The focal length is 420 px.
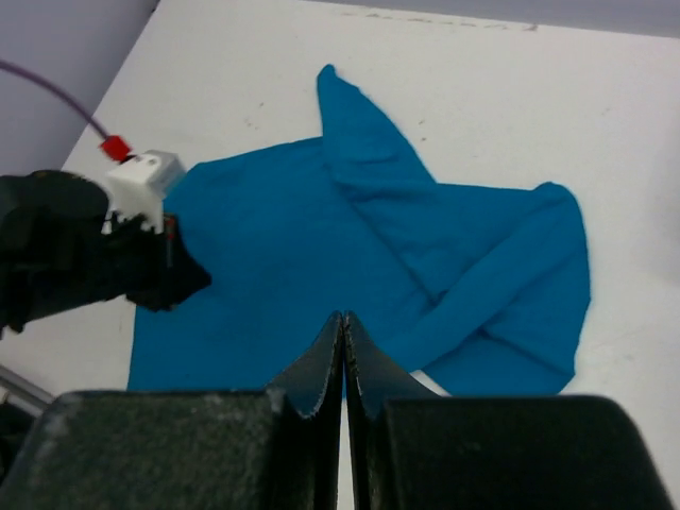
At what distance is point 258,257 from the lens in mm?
545

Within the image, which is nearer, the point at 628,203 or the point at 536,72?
the point at 628,203

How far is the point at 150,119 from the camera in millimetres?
673

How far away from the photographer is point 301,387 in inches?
3.29

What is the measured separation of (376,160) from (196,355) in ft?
1.09

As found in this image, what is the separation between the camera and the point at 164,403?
0.03 meters

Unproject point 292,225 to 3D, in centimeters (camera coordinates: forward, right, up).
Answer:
(54.8, -7.3, 4.7)

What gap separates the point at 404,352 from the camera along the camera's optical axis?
1.474 ft

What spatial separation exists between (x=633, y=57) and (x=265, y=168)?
489 mm

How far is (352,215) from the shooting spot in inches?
20.97

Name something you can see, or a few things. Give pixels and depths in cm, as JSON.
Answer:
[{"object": "shirt", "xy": [319, 244], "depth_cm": 53.0}]

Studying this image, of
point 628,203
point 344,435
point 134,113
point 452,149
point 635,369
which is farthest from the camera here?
point 134,113

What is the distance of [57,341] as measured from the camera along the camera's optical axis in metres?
0.58

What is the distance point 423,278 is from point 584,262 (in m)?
0.17

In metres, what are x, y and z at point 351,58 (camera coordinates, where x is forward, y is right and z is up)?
(0.612, 0.004, 0.298)

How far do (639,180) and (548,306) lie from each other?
18.0cm

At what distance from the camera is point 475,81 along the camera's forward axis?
0.55 m

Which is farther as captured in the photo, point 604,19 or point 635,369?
point 604,19
